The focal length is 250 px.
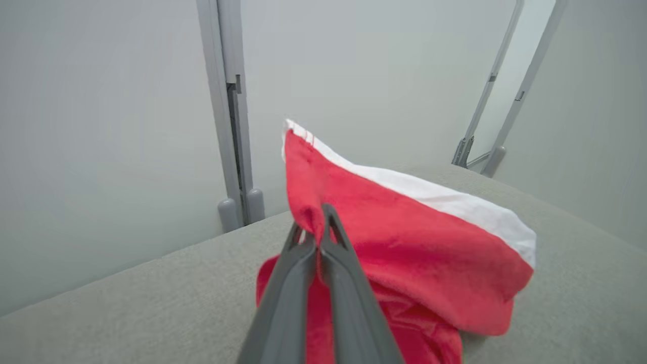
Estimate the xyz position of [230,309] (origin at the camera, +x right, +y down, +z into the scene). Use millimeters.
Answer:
(-81, 101, 213)

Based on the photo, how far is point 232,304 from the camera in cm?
21.7

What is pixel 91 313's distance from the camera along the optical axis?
0.662 feet

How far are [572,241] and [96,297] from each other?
25.40 inches

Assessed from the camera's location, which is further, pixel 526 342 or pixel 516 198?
pixel 516 198

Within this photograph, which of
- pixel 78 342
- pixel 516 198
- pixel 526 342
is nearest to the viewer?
pixel 78 342

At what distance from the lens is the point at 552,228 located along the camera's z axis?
1.349 ft

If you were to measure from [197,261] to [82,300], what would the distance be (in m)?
0.10

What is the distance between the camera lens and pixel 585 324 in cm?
26.0

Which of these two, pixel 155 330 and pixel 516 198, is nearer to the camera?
pixel 155 330

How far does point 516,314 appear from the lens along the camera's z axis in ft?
0.83

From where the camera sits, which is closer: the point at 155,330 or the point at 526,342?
the point at 155,330

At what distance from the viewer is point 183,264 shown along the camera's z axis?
0.26 meters

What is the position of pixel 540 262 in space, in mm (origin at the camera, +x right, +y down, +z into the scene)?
(307, 97, 336)

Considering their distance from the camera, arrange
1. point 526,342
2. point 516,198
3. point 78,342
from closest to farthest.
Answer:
point 78,342 → point 526,342 → point 516,198

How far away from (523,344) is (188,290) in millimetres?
321

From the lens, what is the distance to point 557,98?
665 millimetres

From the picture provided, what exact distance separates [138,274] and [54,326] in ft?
0.23

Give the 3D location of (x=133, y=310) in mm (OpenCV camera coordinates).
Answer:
(-164, 100, 207)

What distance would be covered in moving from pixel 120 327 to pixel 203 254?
96mm

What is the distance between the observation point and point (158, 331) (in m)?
0.19

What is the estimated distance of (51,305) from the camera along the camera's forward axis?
8.08 inches

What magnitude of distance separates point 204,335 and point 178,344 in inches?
0.75
